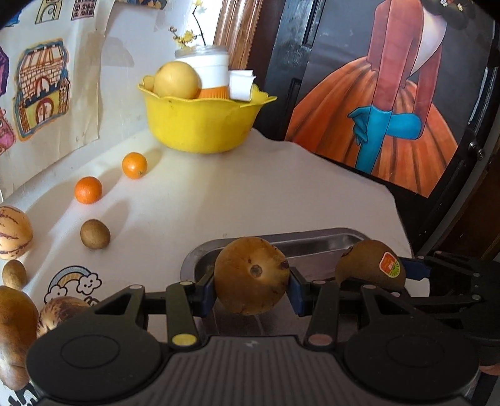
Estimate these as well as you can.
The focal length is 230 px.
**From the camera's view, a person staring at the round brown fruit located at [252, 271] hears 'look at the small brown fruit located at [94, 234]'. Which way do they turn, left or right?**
Left.

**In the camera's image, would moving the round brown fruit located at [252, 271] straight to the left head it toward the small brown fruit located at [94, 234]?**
Yes.

